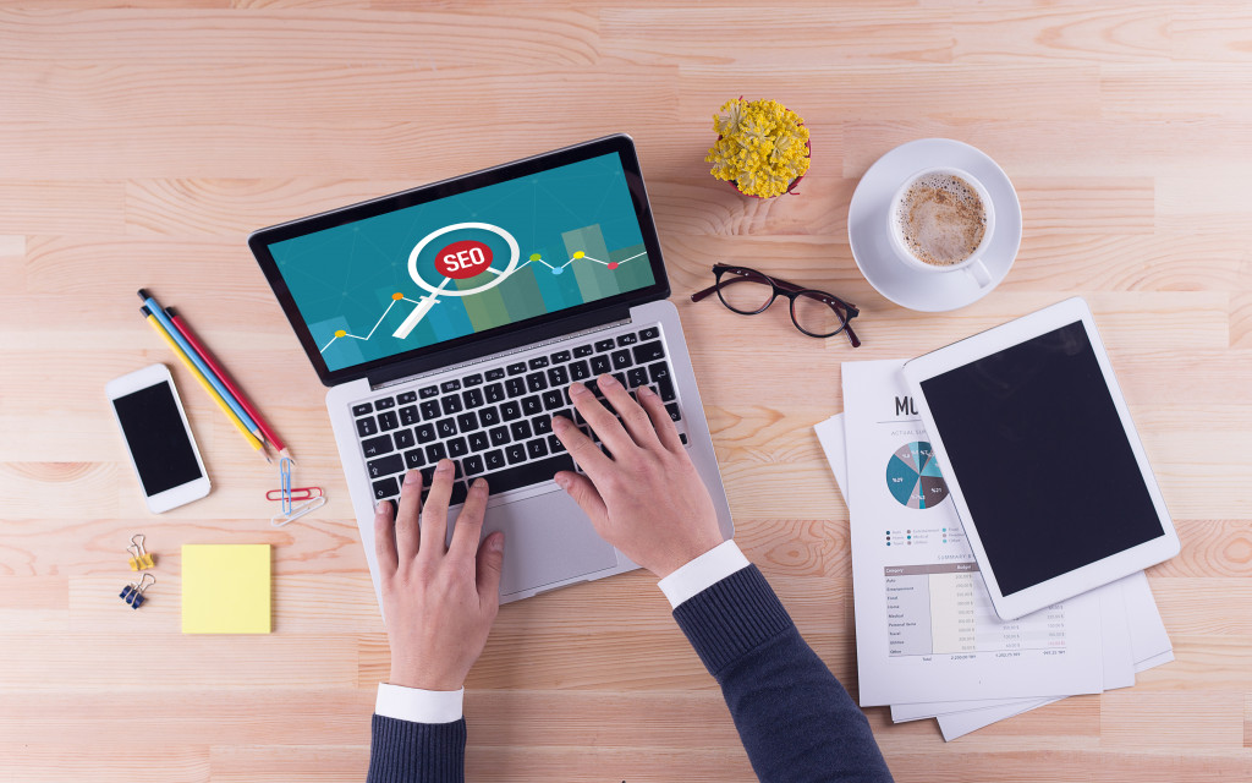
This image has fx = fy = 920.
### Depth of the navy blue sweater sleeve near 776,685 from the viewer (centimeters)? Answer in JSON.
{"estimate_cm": 73.2}

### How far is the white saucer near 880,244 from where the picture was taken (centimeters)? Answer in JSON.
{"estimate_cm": 78.8}

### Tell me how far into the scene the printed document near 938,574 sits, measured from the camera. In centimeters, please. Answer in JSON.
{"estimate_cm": 81.6}

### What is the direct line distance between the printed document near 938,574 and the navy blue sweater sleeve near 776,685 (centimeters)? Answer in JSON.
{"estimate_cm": 19.2}

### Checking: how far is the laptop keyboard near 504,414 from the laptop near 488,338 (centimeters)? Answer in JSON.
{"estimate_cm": 6.6}

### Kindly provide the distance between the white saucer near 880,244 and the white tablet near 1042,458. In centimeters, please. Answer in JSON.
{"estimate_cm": 23.5}

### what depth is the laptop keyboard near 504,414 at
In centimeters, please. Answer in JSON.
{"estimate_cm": 78.7}

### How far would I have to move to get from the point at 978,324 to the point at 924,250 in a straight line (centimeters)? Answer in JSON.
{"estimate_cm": 10.0}

